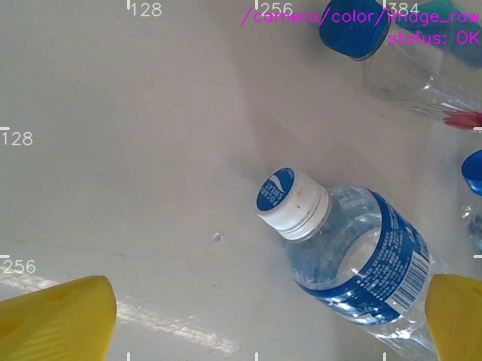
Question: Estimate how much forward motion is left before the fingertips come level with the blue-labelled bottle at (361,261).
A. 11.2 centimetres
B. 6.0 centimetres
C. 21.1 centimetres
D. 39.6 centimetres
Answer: B

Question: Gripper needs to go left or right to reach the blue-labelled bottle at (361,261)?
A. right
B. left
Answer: A

